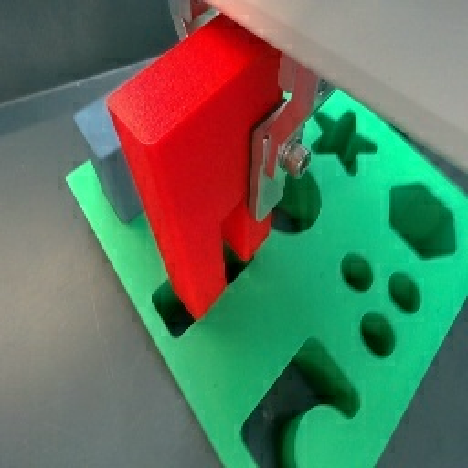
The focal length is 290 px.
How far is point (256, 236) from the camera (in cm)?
17.4
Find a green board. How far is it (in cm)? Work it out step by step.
Location: (366, 282)
Edges: (162, 350), (458, 191)
Span in pixels = √((458 - 162)² + (350 - 191)²) = 336 px
True span ≈ 23.6 cm
Depth = focal length × true span / span in pixels = 290 × 23.6 / 336 = 20.4 cm
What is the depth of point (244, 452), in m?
0.146
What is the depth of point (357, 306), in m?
0.180
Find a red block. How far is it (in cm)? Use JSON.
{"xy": [183, 125], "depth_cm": 9.2}
